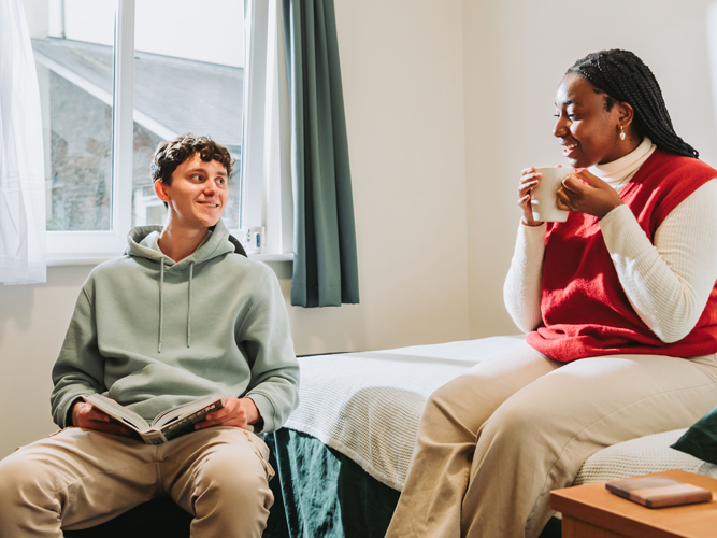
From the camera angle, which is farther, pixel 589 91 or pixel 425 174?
pixel 425 174

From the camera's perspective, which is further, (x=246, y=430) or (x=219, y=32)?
(x=219, y=32)

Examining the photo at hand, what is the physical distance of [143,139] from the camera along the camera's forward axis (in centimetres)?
247

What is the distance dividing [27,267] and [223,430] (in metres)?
1.10

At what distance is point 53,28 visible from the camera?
7.50ft

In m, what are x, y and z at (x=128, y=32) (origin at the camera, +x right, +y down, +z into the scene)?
(-0.85, -0.87, 2.40)

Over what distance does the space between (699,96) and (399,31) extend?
1297 millimetres

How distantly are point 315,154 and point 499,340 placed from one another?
0.99 meters

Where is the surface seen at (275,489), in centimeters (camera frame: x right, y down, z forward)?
(-22, 58, 175)

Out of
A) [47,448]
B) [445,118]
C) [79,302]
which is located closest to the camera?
[47,448]

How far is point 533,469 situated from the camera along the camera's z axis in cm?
105

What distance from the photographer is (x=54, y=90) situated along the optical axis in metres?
2.28

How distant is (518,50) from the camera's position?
294 centimetres

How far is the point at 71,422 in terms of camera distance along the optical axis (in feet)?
4.27

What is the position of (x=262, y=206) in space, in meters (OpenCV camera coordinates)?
(-0.39, -0.26, 2.72)

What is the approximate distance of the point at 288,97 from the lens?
2.69 meters

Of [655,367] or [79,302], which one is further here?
[79,302]

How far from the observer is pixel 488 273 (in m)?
3.12

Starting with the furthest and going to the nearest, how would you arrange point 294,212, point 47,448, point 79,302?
point 294,212 → point 79,302 → point 47,448

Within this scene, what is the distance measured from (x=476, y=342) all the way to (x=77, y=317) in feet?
4.48

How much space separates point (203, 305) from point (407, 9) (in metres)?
2.13

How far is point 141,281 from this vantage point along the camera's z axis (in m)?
1.46

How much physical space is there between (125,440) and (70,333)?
30 centimetres
